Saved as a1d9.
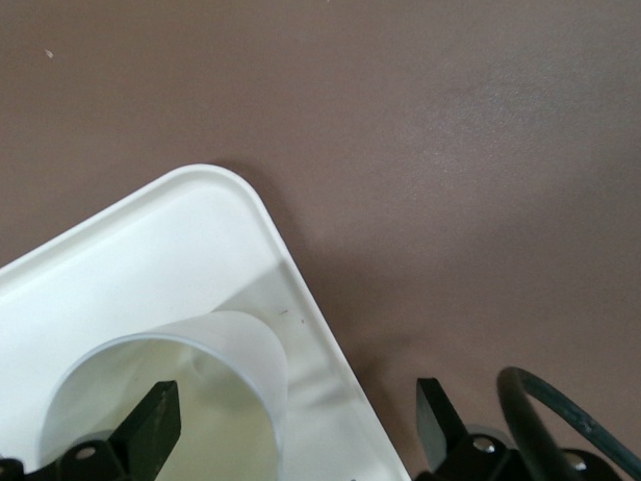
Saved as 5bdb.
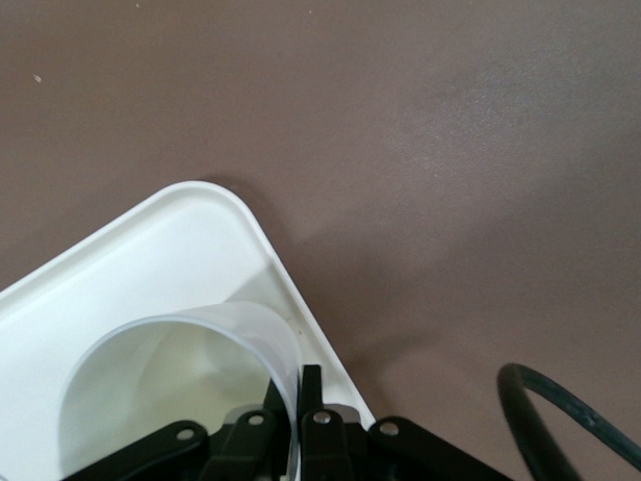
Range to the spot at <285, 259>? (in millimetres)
204 millimetres
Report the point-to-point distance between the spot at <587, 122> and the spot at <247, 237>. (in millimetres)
173 millimetres
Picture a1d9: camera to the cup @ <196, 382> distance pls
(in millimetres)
202 millimetres
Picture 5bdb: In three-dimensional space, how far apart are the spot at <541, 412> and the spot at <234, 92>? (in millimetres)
221 millimetres
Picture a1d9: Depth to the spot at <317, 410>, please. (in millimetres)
202 millimetres
